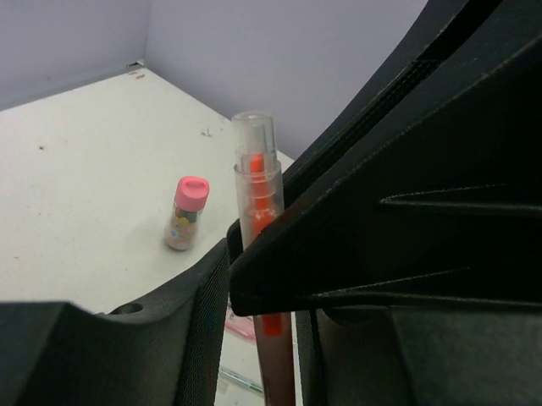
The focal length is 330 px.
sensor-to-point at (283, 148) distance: 83.9 centimetres
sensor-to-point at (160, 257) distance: 48.7 centimetres
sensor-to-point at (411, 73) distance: 6.9 centimetres
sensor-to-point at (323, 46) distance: 67.7 centimetres
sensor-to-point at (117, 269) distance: 45.1 centimetres
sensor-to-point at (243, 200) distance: 6.9 centimetres
